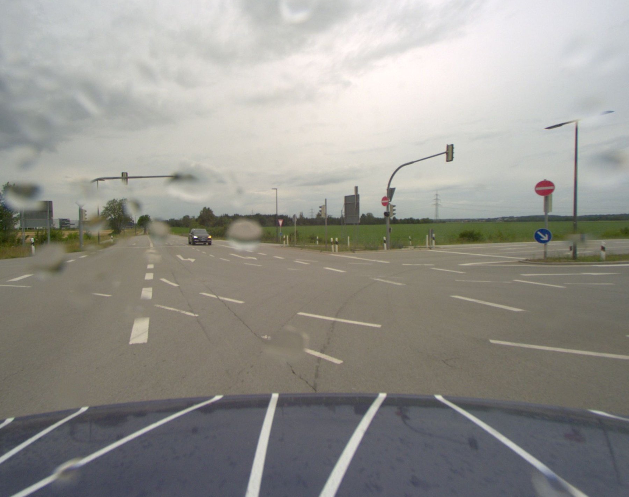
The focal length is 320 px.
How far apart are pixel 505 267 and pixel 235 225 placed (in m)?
52.8

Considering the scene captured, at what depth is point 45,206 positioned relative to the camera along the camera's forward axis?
21.6 metres

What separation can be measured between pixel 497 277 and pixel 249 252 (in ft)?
49.6

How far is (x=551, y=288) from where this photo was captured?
9.97 m

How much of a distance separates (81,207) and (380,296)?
2463cm

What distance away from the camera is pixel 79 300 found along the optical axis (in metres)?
6.87

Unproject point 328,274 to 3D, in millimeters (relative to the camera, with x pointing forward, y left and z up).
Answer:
(11796, -425, -945)

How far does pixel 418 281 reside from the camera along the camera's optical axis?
422 inches

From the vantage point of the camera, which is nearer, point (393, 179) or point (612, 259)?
point (612, 259)

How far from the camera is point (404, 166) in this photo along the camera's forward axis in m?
23.1

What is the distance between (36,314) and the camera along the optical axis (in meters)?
5.70

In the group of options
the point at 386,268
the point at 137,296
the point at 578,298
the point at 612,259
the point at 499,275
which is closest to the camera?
the point at 137,296

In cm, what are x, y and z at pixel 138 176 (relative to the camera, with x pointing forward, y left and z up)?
(2427, 1456, 587)

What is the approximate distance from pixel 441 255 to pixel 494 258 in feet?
9.28

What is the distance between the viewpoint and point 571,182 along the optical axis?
52.2 feet

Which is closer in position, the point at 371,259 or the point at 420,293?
the point at 420,293

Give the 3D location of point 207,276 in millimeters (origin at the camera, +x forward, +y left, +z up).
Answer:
(10738, 3787, -985)

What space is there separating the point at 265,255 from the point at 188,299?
12.8 m

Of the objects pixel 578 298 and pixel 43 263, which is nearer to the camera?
pixel 578 298

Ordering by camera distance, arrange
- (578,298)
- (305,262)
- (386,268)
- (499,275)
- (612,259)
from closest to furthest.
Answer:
(578,298) < (499,275) < (386,268) < (305,262) < (612,259)

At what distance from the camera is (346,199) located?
27.4m

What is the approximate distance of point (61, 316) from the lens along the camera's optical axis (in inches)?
221

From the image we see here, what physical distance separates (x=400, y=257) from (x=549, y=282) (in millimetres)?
9030
